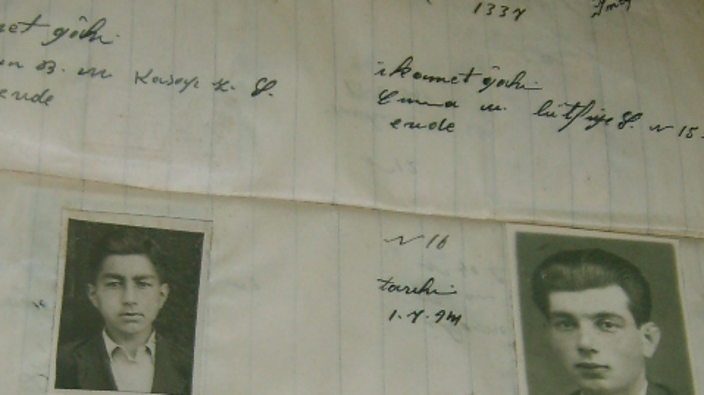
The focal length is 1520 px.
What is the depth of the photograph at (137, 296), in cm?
31.0
